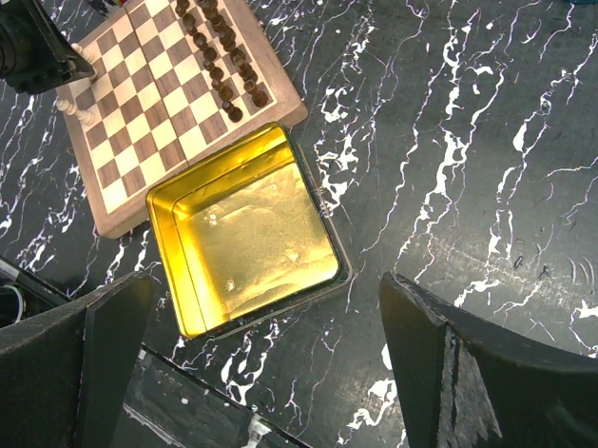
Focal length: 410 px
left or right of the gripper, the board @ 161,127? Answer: left
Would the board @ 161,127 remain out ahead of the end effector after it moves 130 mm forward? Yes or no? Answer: Yes
